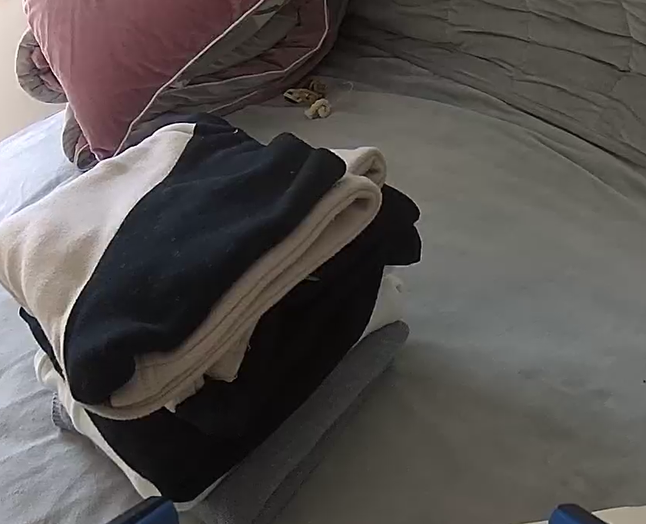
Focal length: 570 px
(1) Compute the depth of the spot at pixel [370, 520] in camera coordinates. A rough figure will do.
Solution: approx. 25 cm
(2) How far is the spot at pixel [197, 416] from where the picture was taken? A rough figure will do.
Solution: approx. 22 cm
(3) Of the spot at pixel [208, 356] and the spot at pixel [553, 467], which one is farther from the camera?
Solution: the spot at pixel [553, 467]
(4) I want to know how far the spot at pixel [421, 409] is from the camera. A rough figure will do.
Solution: approx. 30 cm
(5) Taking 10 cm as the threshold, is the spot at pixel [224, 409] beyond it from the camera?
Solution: yes
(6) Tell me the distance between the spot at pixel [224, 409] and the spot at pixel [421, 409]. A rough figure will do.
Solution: approx. 13 cm
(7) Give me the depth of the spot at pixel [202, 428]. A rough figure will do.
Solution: approx. 22 cm
